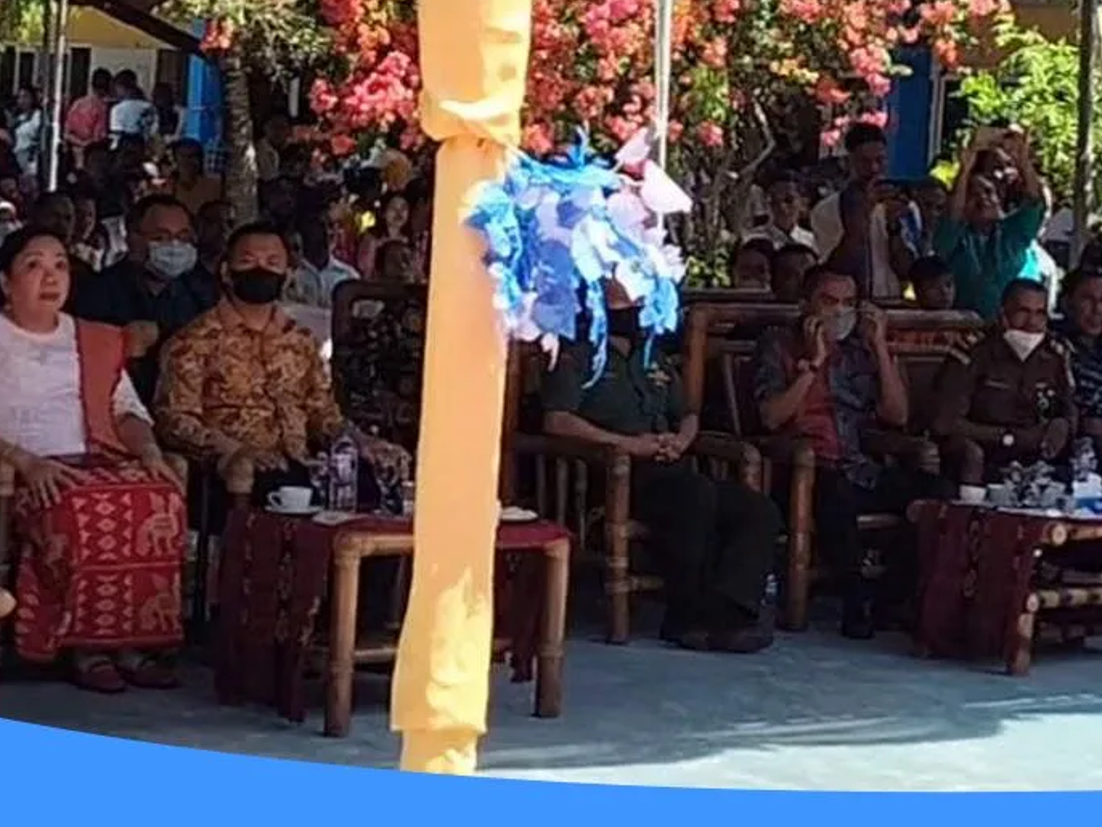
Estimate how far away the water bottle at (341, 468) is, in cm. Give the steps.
Edge pixels: (344, 433), (344, 512)
Real size ≈ 19.8 cm
Size in the image = 512 − 433 = 79 px
Focal length ≈ 2490 px
Depth = focal length × real size / size in the image = 2490 × 19.8 / 79 = 624.1 cm
